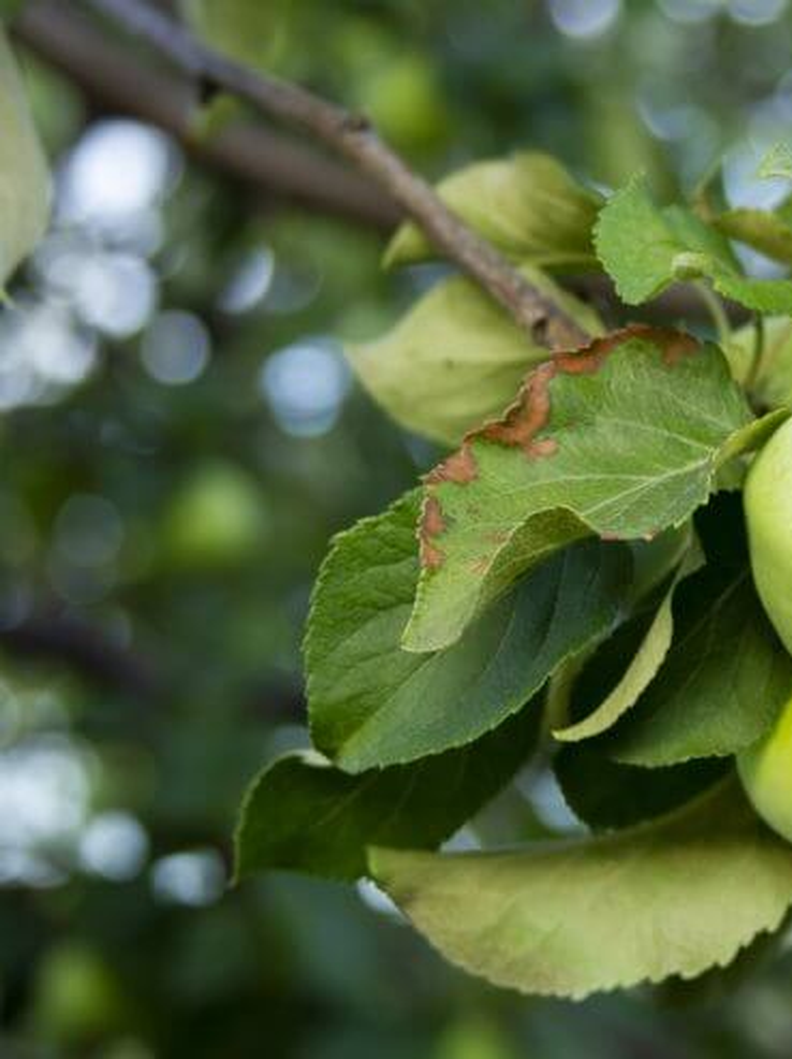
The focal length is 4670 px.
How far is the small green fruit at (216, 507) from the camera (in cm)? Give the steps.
Endpoints: (216, 462), (216, 566)
True size ~ 6.0 cm
Size in pixels = 566 - 462 = 104 px
Depth = focal length * true size / size in pixels = 4670 * 6.0 / 104 = 269.4 cm
